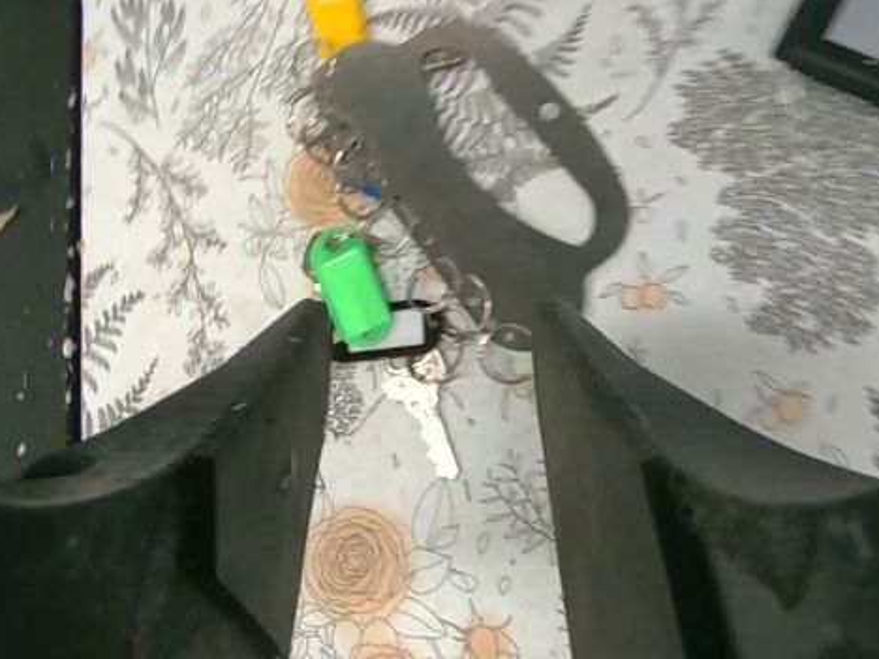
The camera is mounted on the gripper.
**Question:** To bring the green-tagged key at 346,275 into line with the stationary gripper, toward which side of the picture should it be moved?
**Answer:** right

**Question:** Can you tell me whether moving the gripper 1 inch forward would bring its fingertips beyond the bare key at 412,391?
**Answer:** No.

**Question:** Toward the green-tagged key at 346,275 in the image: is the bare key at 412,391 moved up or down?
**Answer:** up

